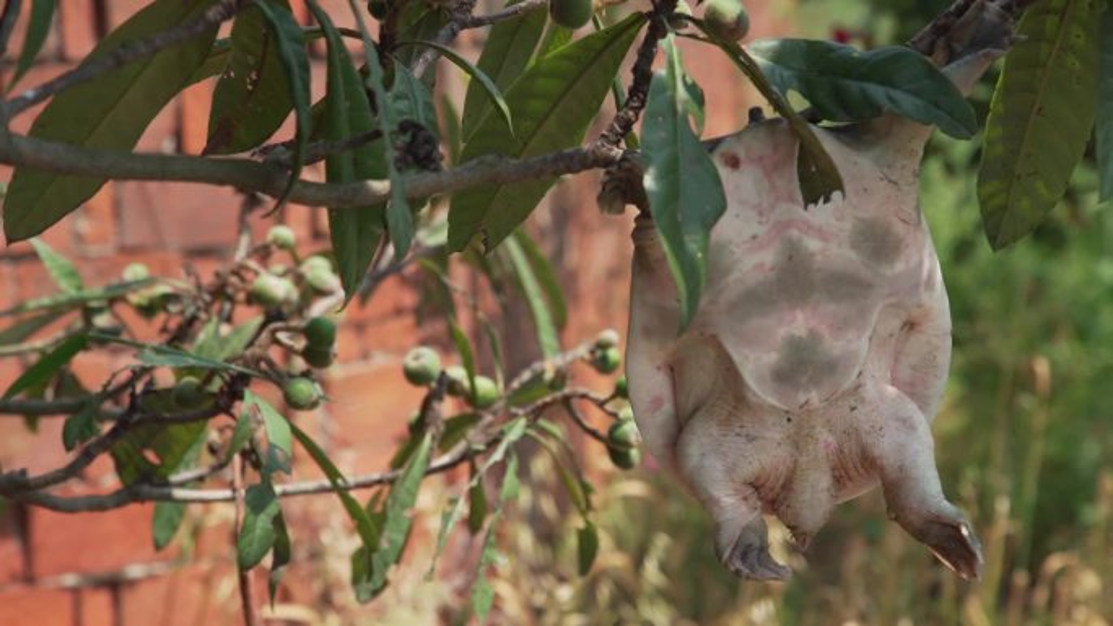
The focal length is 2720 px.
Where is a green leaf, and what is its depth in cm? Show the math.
Position in the image: (680, 182)
Edges: (664, 43), (690, 319)
Span in the image = √((690 - 664)² + (319 - 43)²) = 277 px
Actual span ≈ 17.0 cm
Depth = focal length · actual span / span in the image = 2720 · 17.0 / 277 = 166.9 cm
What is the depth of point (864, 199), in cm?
180.2
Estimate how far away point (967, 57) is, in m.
1.764
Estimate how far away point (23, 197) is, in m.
1.907
